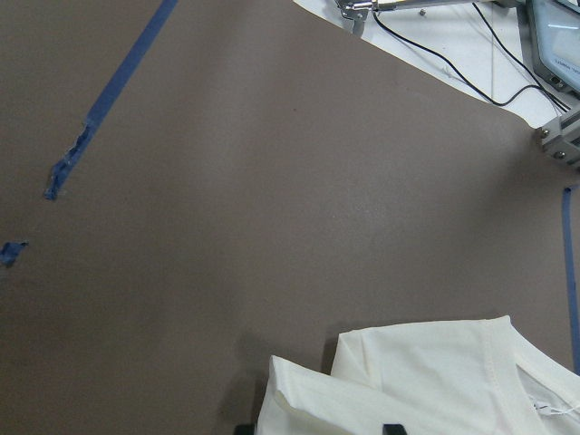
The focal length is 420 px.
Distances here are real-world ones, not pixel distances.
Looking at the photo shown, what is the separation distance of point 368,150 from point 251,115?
0.098 m

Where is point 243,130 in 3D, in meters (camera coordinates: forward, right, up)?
(0.304, -0.034, 0.065)

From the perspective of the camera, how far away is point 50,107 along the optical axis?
25.8 cm

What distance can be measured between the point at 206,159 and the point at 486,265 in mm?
233

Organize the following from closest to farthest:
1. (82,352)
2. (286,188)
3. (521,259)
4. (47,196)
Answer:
(82,352) → (47,196) → (286,188) → (521,259)

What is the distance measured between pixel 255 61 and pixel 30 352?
25.1 centimetres

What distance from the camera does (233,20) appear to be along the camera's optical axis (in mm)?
344

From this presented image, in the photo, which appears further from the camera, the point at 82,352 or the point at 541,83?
the point at 541,83

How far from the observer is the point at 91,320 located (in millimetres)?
220

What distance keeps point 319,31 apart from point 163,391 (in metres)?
0.316

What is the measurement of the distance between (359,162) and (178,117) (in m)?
0.140

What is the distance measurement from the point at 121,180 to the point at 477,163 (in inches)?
11.87

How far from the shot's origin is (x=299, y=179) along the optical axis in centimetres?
30.5

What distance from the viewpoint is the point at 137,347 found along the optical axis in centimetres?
22.3

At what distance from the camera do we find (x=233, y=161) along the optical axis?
291 mm

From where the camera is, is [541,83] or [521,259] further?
[541,83]

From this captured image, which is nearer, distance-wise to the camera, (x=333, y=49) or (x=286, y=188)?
(x=286, y=188)

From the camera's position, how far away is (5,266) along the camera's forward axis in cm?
21.6

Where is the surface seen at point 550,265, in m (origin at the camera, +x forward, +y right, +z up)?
(0.364, 0.225, -0.039)

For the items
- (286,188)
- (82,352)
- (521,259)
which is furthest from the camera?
(521,259)

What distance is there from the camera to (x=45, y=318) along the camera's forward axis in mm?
213

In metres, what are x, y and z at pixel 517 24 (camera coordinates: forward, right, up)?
(0.729, 0.395, 0.339)

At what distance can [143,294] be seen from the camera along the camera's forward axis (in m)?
0.235
